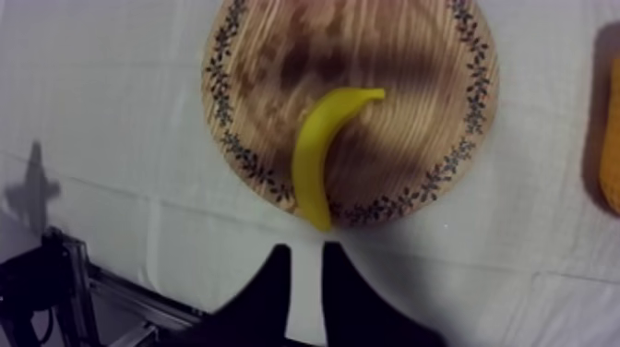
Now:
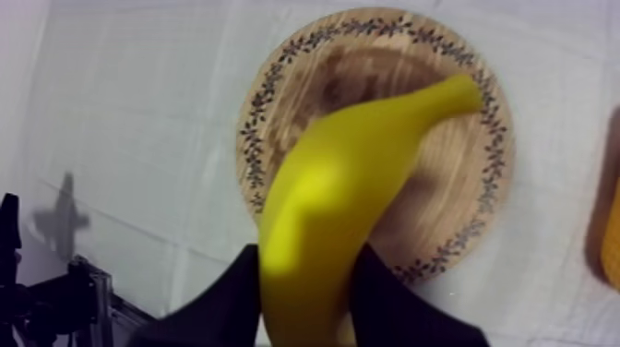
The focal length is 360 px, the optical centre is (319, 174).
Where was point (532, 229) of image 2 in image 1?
[525, 152]
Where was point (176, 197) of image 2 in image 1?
[144, 148]
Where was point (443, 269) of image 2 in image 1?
[434, 197]
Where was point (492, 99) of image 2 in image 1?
[469, 16]
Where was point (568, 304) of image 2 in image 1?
[569, 234]
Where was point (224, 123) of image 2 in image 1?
[190, 63]
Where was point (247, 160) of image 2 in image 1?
[214, 97]
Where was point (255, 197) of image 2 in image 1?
[225, 134]
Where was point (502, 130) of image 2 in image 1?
[483, 47]
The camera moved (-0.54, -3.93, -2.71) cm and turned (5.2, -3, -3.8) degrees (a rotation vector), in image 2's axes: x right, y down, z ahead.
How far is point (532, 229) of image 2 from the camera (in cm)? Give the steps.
Same point in image 1: (525, 152)
Lens distortion: too large to triangulate
Depth by eye ≈ 33.9 cm
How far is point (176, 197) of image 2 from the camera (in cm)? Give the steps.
Same point in image 1: (144, 148)
Lens distortion: too large to triangulate
Depth by eye ≈ 44.9 cm
